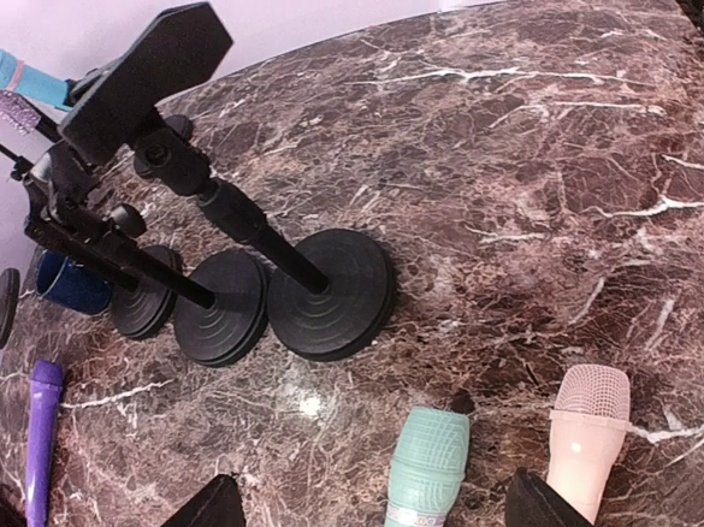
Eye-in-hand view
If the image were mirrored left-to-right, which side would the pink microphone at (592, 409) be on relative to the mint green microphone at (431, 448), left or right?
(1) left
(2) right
1
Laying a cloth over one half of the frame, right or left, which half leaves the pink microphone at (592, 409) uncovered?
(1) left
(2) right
1
